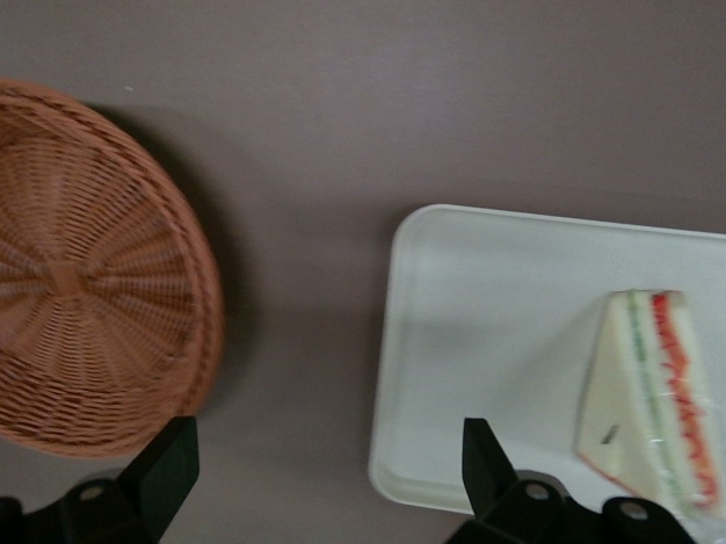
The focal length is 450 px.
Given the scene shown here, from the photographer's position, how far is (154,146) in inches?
13.52

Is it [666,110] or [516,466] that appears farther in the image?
[516,466]

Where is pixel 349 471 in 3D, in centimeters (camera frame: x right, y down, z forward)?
(-1.2, 18.1, 40.5)

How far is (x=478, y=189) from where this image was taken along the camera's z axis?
32.3 cm

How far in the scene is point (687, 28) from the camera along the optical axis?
0.280 m

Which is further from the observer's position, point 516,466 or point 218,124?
point 516,466

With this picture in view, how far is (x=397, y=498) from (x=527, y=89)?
34.5 centimetres

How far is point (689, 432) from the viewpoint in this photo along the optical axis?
0.271m

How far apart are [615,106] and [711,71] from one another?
0.058 metres

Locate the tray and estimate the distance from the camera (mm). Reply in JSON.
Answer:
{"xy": [480, 331], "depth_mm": 351}

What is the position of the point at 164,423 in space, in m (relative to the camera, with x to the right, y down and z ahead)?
(-0.155, 0.118, 0.348)

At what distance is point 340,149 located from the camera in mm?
328

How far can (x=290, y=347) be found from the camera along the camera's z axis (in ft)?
1.237

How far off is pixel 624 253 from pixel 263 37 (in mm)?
298

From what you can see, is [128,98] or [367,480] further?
[367,480]

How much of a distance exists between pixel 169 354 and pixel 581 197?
0.346m

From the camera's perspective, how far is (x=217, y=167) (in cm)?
34.2

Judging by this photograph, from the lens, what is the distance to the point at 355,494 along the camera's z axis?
0.411 metres
